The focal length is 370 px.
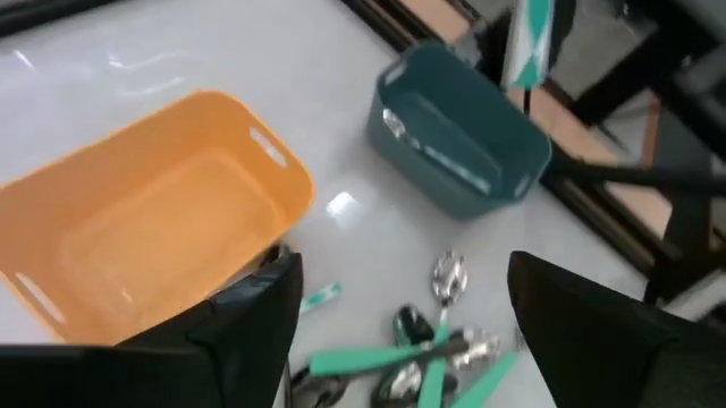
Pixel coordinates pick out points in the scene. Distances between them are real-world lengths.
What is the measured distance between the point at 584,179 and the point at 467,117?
17.4 cm

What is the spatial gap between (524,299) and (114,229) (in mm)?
348

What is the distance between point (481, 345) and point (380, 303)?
10.9cm

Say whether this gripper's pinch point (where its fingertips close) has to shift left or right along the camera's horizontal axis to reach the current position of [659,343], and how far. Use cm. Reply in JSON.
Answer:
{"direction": "right", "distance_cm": 3.6}

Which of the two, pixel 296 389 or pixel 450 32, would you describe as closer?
pixel 296 389

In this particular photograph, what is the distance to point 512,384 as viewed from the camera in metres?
0.380

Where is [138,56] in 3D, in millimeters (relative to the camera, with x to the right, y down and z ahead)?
(-253, -169, 406)

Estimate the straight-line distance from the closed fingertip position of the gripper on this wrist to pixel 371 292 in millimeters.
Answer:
274

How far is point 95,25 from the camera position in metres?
0.404

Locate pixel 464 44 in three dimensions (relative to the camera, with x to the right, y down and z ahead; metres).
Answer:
(0.150, -0.248, 0.558)

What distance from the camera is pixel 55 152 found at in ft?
1.106

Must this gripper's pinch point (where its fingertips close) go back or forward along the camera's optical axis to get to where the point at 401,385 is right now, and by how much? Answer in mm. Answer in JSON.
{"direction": "forward", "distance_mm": 222}

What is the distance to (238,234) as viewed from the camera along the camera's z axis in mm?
355

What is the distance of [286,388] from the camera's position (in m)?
0.308

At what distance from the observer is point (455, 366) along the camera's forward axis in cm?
35.9

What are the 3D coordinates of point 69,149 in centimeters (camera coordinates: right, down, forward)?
(-27.9, -5.5, 34.2)

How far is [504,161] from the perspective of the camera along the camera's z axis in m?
0.488

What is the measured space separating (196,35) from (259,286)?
0.464 meters

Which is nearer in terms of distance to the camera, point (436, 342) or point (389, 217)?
point (436, 342)

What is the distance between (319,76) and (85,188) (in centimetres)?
29.2

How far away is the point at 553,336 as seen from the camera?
0.272 ft

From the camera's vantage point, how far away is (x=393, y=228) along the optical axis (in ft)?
1.361

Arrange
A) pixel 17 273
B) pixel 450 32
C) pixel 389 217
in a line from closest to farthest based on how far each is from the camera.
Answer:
1. pixel 17 273
2. pixel 389 217
3. pixel 450 32

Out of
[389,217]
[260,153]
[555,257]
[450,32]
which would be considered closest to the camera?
[260,153]

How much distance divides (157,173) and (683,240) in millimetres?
695

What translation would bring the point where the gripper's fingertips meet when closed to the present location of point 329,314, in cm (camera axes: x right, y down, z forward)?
(-4.5, 8.4, 24.3)

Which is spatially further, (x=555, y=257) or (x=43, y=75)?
(x=555, y=257)
